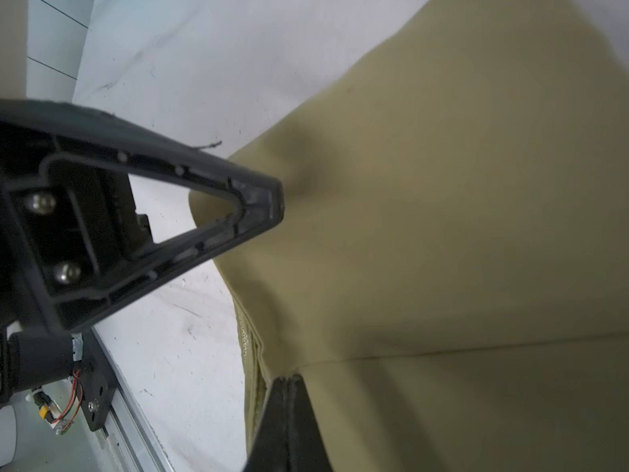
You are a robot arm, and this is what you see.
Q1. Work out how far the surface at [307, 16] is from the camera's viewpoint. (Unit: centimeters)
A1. That's 18.8 cm.

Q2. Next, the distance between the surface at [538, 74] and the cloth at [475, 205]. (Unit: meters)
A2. About 0.049 m apart.

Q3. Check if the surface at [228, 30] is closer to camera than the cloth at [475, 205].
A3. No.

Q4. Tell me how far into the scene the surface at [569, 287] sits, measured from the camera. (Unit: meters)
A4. It's about 0.107 m away.

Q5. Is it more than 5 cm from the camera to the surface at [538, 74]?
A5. Yes.

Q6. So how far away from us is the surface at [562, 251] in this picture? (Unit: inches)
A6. I'd estimate 4.2 in.

